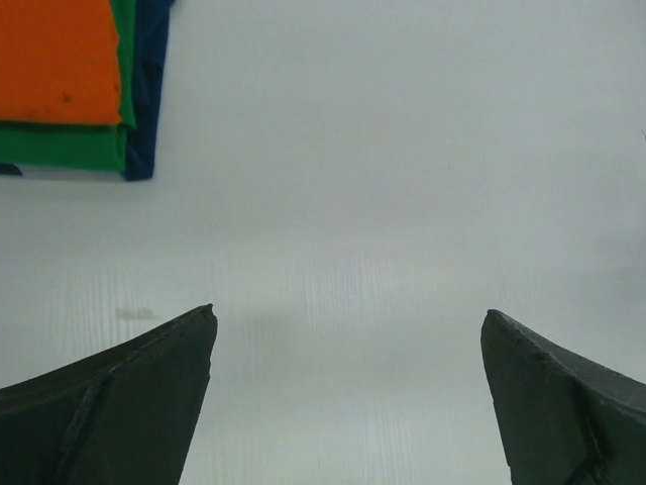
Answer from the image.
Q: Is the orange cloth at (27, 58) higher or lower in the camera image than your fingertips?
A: higher
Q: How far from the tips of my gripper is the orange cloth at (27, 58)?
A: 273 millimetres
